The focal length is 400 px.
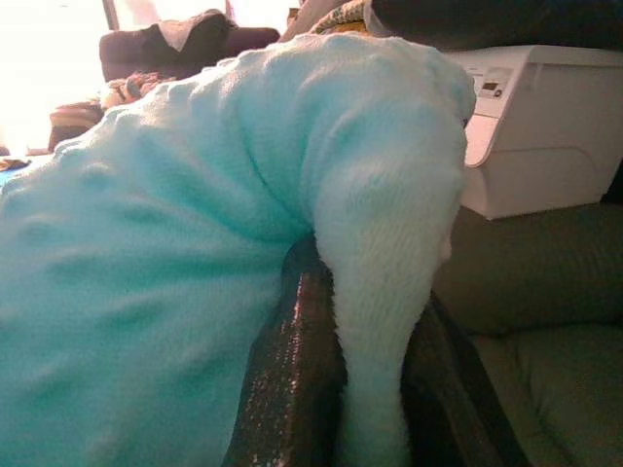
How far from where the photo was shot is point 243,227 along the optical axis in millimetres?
101

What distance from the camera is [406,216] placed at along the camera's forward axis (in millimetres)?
63

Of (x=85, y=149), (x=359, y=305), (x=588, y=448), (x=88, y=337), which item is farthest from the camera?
(x=588, y=448)

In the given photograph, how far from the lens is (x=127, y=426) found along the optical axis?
0.246 feet

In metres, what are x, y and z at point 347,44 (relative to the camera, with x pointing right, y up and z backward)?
(0.009, 0.050, -0.106)

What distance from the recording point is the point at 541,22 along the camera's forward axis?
57.7 cm

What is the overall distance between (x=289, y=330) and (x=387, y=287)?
0.055 ft

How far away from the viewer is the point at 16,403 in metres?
0.076

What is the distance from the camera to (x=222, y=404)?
0.080 meters

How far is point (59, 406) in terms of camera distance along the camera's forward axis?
7.6 cm

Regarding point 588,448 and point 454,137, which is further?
point 588,448

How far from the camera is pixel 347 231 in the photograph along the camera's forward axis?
0.213 ft

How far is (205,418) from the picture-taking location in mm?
79

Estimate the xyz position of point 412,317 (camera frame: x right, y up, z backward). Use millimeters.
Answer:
(15, -14, -61)

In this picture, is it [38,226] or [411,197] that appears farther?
[38,226]

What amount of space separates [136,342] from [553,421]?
63.1cm

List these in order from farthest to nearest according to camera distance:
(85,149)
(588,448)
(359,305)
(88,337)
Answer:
(588,448) → (85,149) → (88,337) → (359,305)

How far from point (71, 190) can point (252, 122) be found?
0.179 ft

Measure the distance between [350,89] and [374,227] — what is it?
37 millimetres

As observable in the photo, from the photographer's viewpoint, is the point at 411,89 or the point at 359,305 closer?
the point at 359,305

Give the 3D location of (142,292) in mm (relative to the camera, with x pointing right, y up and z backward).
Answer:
(-40, -15, -89)

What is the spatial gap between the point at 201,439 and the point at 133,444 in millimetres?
12

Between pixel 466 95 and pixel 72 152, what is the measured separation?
0.122 m
